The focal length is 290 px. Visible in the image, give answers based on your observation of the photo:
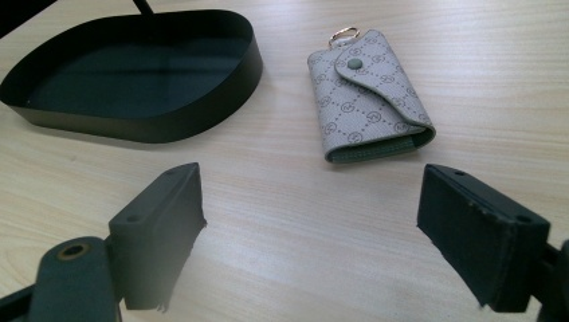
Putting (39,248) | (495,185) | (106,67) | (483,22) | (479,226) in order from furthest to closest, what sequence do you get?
(106,67), (483,22), (39,248), (495,185), (479,226)

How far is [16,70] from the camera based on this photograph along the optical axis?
0.327 metres

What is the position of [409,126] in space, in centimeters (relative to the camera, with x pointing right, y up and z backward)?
(7.3, 2.0, -16.8)

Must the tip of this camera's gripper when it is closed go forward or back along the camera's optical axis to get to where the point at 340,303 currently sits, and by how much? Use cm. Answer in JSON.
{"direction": "forward", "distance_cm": 2.8}

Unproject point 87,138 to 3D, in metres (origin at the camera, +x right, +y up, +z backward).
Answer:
(-0.178, 0.020, -0.264)

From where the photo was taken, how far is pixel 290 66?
0.262 metres

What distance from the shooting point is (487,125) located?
181 millimetres

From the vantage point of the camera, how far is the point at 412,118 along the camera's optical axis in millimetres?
164

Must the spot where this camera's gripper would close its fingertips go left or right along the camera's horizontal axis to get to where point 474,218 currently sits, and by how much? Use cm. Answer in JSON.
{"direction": "right", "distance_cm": 3.8}

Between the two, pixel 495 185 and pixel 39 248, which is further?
pixel 39 248

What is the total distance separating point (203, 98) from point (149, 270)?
166mm

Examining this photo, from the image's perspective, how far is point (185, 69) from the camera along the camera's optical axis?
0.295 metres

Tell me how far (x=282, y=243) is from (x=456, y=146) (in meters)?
0.120

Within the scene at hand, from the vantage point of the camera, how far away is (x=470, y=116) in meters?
0.189

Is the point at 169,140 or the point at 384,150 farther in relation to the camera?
the point at 169,140

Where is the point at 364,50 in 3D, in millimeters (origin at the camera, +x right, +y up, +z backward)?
(58, 80, -212)

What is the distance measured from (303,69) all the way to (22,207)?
254 mm

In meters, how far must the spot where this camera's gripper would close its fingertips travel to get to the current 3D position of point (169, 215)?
0.054

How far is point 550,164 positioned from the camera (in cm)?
15.8

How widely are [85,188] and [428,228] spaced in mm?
241

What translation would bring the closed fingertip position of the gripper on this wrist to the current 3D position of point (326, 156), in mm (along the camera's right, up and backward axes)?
(17, 9, -66)

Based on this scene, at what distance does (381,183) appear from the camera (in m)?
0.173

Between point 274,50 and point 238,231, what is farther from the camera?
point 274,50

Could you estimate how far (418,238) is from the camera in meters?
0.150

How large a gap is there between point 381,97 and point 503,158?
0.077m

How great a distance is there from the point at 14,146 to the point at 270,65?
0.262 metres

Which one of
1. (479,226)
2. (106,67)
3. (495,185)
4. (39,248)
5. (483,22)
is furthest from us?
(106,67)
